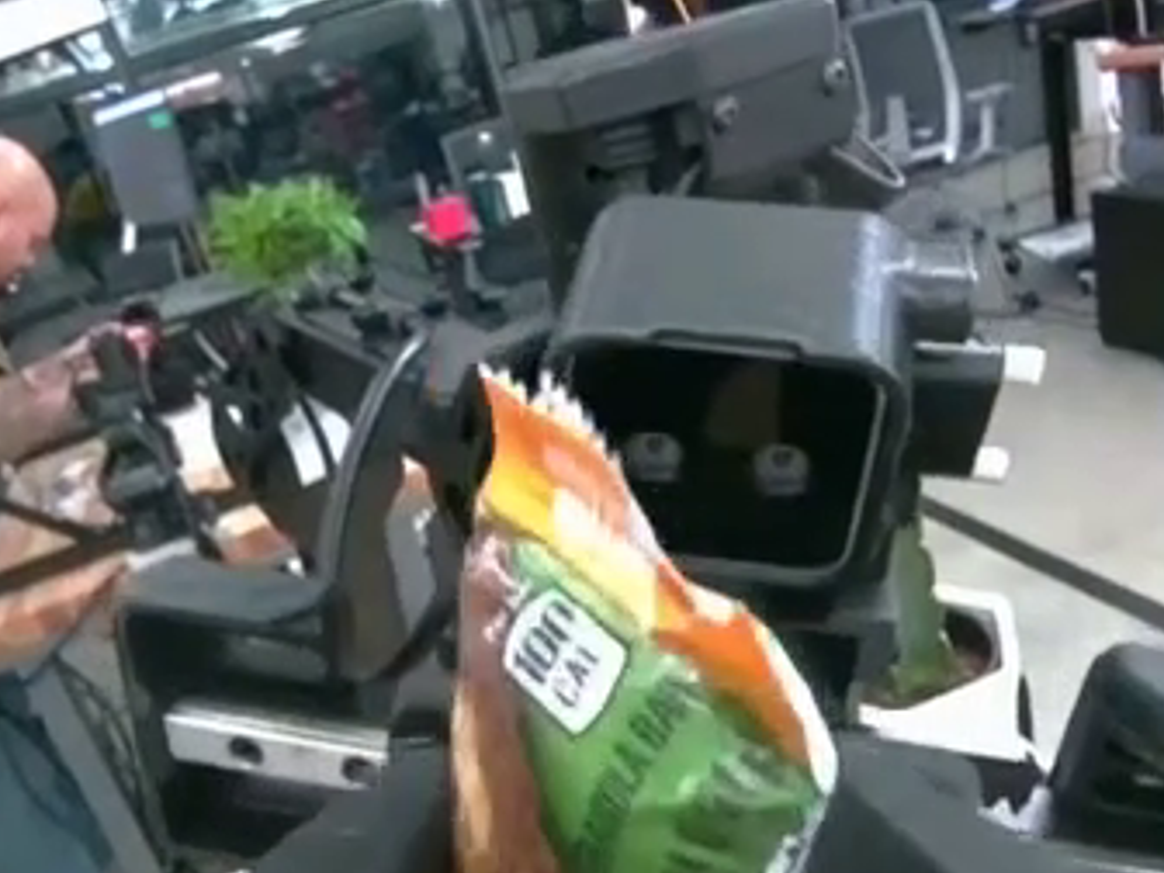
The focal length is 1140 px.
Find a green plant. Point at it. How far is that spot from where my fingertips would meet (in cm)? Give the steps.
Where the fingertips would meet: at (650, 797), depth ≈ 10.9 cm
Green plant: at (289, 233), depth ≈ 166.2 cm
Ahead = object depth − fingertip depth = 166.2 − 10.9 = 155.3 cm
Right of the fingertips ≈ -38.0 cm
Down from the fingertips ≈ -56.3 cm
Straight-line distance = √(ahead² + right² + down²) = √(155.3² + (-38.0)² + (-56.3)²) = 169.5 cm
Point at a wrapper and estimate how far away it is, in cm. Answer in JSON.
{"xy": [642, 746], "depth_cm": 7.7}
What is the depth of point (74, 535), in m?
1.738
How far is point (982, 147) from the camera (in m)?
4.726
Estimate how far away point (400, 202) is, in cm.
444.8
